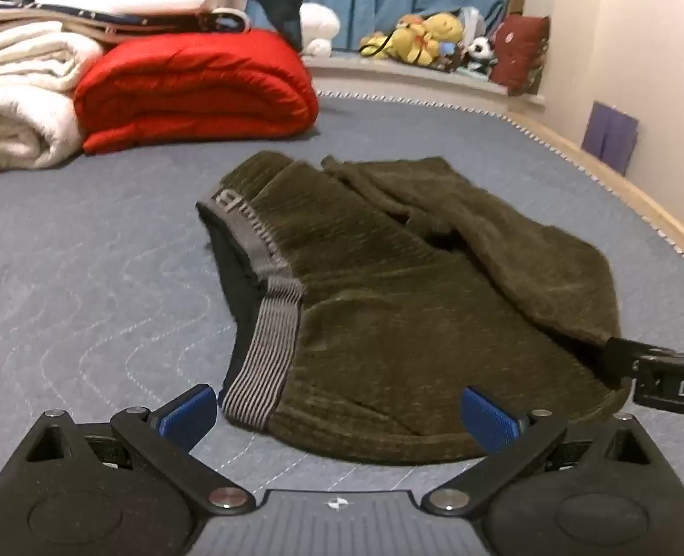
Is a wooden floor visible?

no

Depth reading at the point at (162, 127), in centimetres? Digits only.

75.7

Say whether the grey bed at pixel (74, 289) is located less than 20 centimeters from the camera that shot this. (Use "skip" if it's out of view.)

no

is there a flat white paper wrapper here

no

